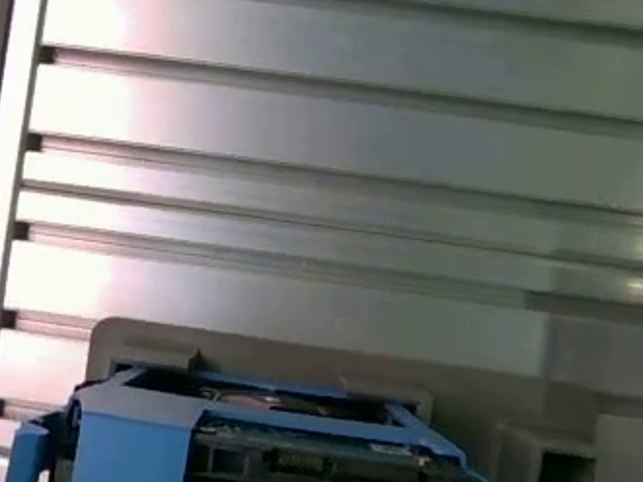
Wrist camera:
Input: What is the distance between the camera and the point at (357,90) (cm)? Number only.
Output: 34.6
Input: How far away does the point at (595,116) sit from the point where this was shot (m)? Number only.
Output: 0.351
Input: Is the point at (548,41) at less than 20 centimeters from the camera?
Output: No.
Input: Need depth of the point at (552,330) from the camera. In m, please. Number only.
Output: 0.343
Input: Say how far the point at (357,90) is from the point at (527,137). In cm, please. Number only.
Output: 7.6
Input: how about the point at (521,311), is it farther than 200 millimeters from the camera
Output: Yes.
